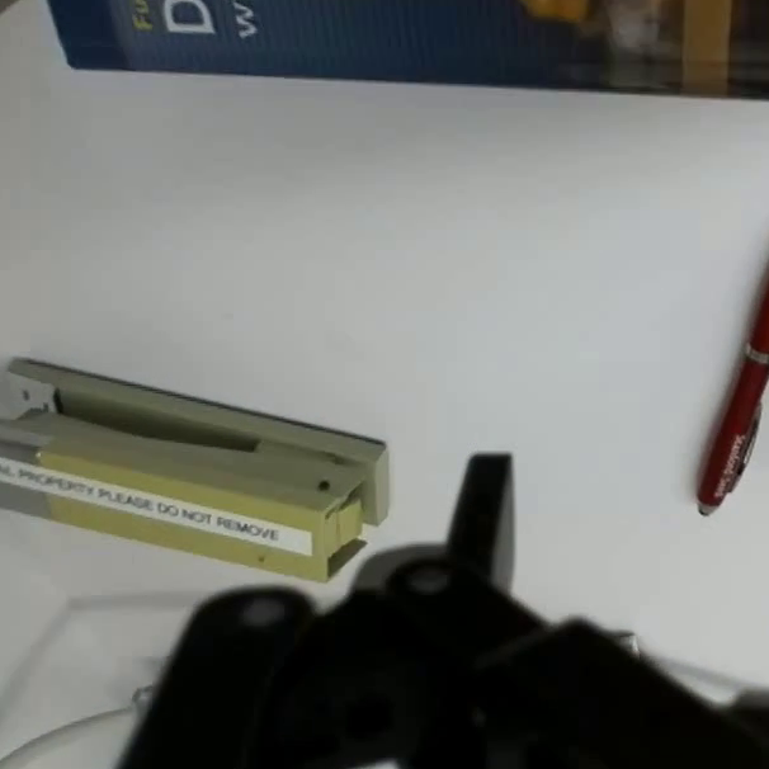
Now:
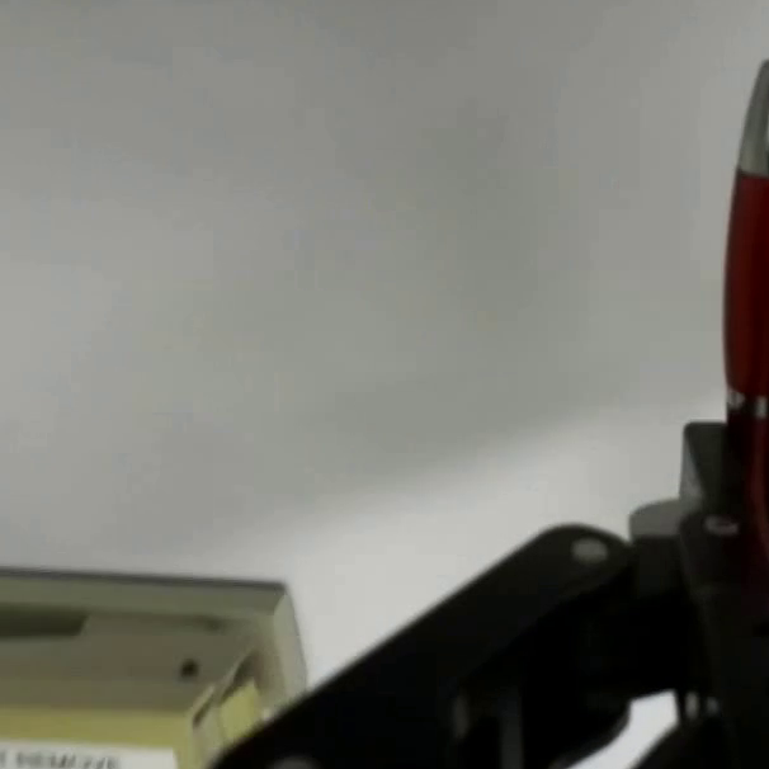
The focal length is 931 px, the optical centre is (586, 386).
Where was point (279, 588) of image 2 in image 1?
[382, 445]
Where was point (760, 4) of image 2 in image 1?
[724, 155]
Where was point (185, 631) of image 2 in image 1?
[321, 461]
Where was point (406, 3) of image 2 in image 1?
[515, 118]
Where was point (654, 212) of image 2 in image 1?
[647, 260]
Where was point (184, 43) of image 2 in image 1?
[380, 117]
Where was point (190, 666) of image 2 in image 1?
[324, 484]
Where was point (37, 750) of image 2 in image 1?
[229, 518]
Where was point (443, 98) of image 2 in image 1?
[529, 173]
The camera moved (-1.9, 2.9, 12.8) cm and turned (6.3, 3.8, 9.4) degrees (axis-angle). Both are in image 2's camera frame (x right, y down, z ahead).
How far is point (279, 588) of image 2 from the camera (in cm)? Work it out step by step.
Match in image 1: (382, 445)
Lens distortion: small
Without the rotation = (382, 445) rotated by (-6.3, -3.8, -9.4) degrees = (334, 589)
Parallax in x = 334 − 279 = 55 px
Pixels from centre = 334 − 586 = -252 px
Depth = (focal length × move right − pixels from centre × move ahead) / parallax = (931 × (-1.9) − (-252) × 12.8) / 55 = (-1768.9 − (-3225.6)) / 55 = 1456.7 / 55 = 26.5 cm
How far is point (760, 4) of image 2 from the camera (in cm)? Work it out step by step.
Match in image 1: (724, 155)
Lens distortion: small
Without the rotation = (724, 155) rotated by (-6.3, -3.8, -9.4) degrees = (629, 248)
Parallax in y = 248 − 4 = 244 px
Pixels from centre = 248 − 386 = -138 px
Depth = (focal length × move down − pixels from centre × move ahead) / parallax = (931 × 2.9 − (-138) × 12.8) / 244 = (2699.9 − (-1766.4)) / 244 = 4466.3 / 244 = 18.3 cm
